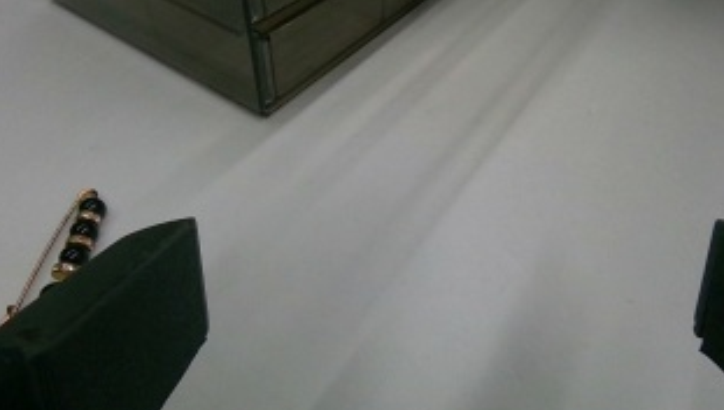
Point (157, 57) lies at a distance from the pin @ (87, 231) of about 9.3cm.
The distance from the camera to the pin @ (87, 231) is 15.8cm.
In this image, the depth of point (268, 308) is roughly 15.0cm.
